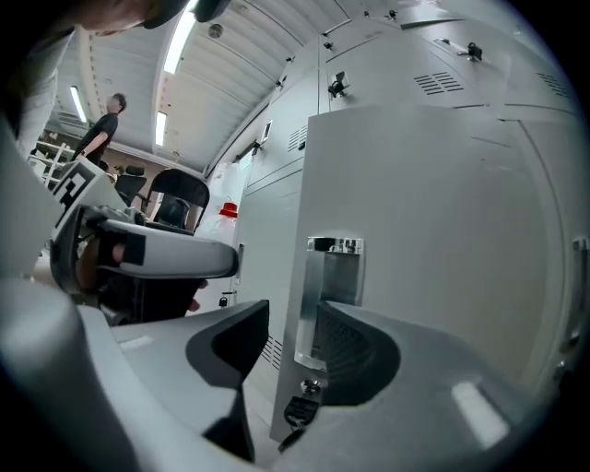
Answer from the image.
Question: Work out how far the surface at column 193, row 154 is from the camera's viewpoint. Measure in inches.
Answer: 124.3

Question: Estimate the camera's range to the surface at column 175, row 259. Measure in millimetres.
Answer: 72

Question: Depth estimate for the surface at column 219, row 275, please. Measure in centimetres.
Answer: 9.3

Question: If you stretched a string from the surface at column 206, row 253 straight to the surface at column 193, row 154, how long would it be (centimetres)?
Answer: 475.4

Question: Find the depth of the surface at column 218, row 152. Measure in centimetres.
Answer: 313.0

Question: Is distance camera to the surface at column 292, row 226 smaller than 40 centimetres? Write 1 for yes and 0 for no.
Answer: 1

